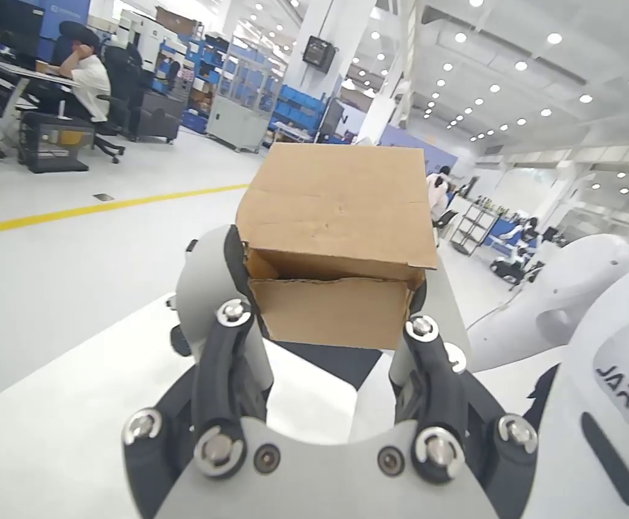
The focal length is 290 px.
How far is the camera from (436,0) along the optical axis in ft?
19.780

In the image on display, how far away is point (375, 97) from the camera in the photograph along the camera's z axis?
7.619 meters

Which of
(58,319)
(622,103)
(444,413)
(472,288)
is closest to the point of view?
(444,413)

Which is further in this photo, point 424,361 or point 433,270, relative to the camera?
point 433,270

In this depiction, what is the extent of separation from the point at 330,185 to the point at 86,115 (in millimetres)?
3679

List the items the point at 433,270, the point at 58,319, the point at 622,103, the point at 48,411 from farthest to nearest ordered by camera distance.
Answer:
the point at 622,103, the point at 58,319, the point at 48,411, the point at 433,270

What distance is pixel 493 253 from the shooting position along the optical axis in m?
6.740

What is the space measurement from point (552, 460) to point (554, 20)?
25.279ft

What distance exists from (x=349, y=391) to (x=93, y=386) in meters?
0.570

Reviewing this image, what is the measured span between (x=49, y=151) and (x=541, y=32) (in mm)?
8019

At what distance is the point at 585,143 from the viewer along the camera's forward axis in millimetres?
6496

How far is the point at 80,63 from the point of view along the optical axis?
245.5 centimetres

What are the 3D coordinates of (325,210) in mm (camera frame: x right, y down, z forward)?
(5, -20, 122)

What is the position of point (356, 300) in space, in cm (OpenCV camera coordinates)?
(1.7, 1.7, 11.9)

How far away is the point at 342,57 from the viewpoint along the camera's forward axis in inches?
253.63

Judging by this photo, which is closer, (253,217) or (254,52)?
(253,217)

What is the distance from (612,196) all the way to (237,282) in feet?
30.127

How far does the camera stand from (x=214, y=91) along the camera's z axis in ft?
19.782

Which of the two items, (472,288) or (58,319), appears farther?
(472,288)

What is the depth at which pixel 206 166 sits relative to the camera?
4481mm

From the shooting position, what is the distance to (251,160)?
607.1 cm

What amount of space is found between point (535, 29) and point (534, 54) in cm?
63.1

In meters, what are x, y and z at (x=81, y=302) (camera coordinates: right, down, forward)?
(-1.208, 0.223, 1.517)
